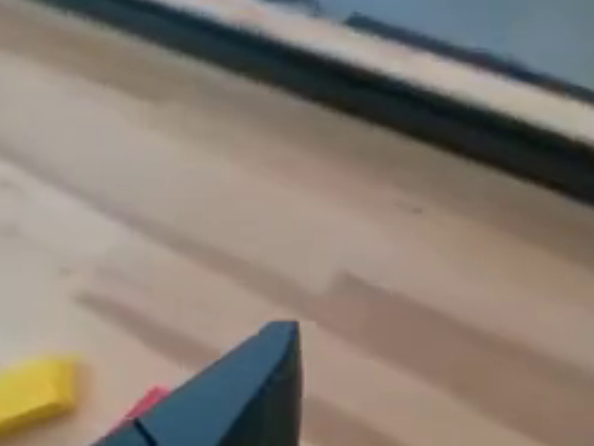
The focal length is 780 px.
Q1. Need the closer of the spot at x=56, y=356 and the spot at x=128, y=68 to the camera.
A1. The spot at x=56, y=356

Q2. Looking at this photo, what's the depth of the spot at x=271, y=193? No need to be exact.
A2. 15 inches

Q3. Please tell me the depth of the spot at x=154, y=5 as seen from the camera. No need to be exact.
A3. 18 inches

Q4. Range to the spot at x=580, y=360? No need to be exact.
A4. 12 inches

Q5. Work out how far the spot at x=549, y=145 is from the camera's viewpoint. No need to be exact.
A5. 13 inches

Q6. Based on this photo, what's the distance between the spot at x=56, y=356 and the spot at x=580, y=360? No need to be exact.
A6. 9 inches

Q7. From the spot at x=549, y=145, how far is the spot at x=154, y=5? No need to be exact.
A7. 10 inches

Q8. Distance between the spot at x=128, y=68 and the spot at x=271, y=193 please
No need to be exact.
A8. 5 inches

